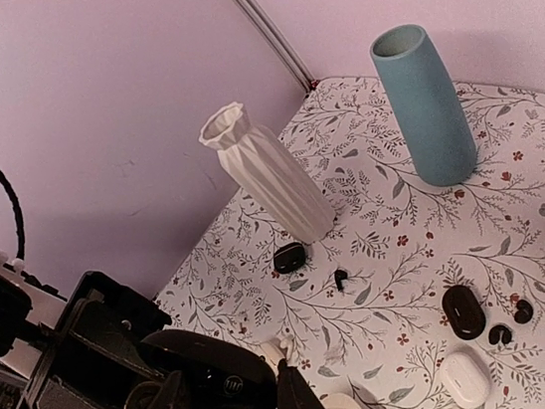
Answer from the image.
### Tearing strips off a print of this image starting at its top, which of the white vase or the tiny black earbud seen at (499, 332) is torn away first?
The white vase.

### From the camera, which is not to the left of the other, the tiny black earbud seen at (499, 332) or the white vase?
The tiny black earbud.

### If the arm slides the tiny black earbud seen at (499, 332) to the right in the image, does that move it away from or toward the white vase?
Away from.

